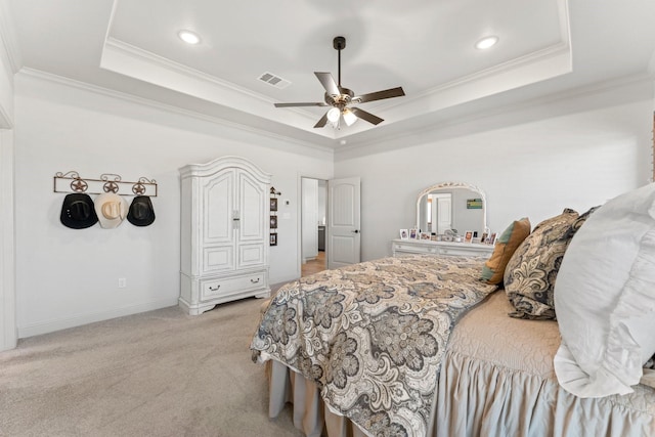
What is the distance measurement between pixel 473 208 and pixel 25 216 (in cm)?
518

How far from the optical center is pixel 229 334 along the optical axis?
2.84 m

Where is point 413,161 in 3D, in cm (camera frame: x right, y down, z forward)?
(142, -94, 460)

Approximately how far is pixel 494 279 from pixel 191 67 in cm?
364

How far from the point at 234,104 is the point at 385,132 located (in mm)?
2380

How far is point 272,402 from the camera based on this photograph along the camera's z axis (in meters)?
1.66

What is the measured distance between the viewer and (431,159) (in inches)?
173

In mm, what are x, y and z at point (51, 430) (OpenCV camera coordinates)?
(-1559, 1197, 1585)

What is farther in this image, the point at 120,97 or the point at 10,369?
the point at 120,97

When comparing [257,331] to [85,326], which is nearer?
[257,331]

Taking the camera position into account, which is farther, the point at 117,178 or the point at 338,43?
the point at 117,178

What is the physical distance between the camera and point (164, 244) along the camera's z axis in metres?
3.61

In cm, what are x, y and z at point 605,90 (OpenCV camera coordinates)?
(302, -139, 305)

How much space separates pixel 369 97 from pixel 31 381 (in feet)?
11.2

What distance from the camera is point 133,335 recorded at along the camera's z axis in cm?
280

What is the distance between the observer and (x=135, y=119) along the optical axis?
3.39 metres

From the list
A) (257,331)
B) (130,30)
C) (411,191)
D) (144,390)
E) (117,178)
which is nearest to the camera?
(257,331)

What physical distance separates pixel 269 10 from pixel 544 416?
2.99 m

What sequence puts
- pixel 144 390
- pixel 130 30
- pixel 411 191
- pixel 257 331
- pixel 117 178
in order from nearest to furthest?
pixel 257 331, pixel 144 390, pixel 130 30, pixel 117 178, pixel 411 191

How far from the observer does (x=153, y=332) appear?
9.41 ft

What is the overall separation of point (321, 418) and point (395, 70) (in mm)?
3378

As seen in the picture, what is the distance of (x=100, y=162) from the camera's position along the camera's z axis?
3.16m

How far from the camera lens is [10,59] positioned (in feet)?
8.01
